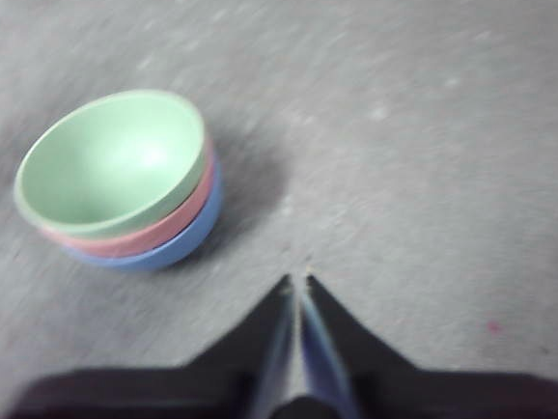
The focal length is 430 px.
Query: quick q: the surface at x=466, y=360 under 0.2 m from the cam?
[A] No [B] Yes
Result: [A]
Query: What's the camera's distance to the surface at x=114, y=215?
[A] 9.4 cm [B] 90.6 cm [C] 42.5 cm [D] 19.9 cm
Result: [C]
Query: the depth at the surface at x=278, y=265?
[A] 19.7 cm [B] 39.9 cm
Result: [B]
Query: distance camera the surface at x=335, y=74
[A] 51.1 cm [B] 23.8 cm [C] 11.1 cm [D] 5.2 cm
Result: [A]
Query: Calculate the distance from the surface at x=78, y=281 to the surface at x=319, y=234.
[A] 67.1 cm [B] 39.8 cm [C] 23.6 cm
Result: [C]
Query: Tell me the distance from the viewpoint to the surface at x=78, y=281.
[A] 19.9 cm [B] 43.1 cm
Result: [B]
